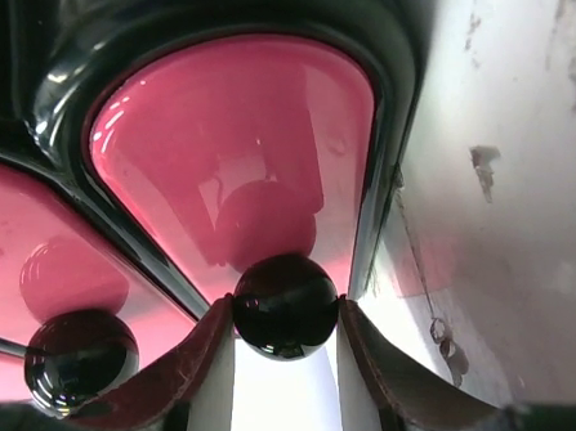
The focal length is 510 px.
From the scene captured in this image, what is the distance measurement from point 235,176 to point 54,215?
0.03m

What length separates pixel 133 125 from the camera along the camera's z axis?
0.07 meters

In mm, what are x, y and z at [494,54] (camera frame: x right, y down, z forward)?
(26, -20, 64)

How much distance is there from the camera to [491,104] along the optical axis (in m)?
0.07

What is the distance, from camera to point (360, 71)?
0.08 meters

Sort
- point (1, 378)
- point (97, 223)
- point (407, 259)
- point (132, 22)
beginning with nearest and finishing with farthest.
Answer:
1. point (132, 22)
2. point (97, 223)
3. point (407, 259)
4. point (1, 378)

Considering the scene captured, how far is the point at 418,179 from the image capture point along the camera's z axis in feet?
0.35

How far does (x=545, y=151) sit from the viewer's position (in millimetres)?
57

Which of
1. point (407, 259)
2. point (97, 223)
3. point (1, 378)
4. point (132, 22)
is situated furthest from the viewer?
point (1, 378)

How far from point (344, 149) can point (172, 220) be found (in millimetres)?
38

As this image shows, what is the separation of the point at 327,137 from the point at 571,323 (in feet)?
0.16

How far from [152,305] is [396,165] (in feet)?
0.28

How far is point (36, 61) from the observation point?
6.7 centimetres

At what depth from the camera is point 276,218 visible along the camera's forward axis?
0.11m

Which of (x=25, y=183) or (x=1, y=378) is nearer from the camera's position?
(x=25, y=183)

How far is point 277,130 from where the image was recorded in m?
0.09

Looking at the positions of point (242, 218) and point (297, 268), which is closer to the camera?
point (242, 218)

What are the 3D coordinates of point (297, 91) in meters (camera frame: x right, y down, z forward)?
(0.001, -0.019, 0.077)

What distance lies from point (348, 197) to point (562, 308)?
59 millimetres

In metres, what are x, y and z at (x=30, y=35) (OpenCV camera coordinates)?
(-0.035, -0.024, 0.069)

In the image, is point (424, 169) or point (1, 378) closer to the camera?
point (424, 169)

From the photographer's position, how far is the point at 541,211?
6.1 centimetres

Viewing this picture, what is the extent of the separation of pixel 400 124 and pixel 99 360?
0.325 ft
